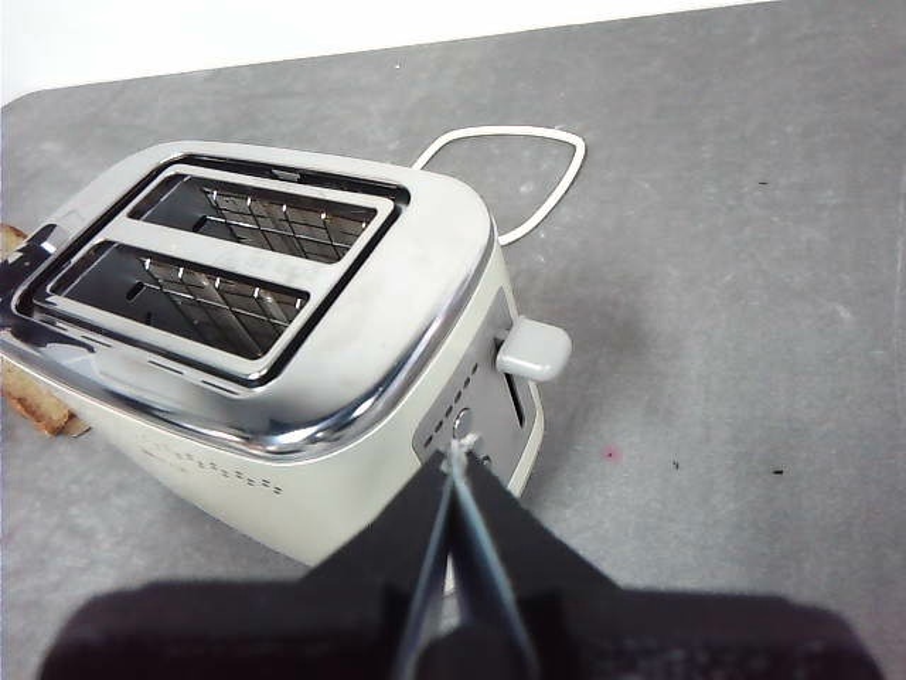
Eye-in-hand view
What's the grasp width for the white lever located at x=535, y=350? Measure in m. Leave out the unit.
0.028

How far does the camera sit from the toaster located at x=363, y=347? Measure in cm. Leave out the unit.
23.1

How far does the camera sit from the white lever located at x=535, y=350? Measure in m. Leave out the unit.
0.270

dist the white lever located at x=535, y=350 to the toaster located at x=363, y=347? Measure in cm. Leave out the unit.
7.7

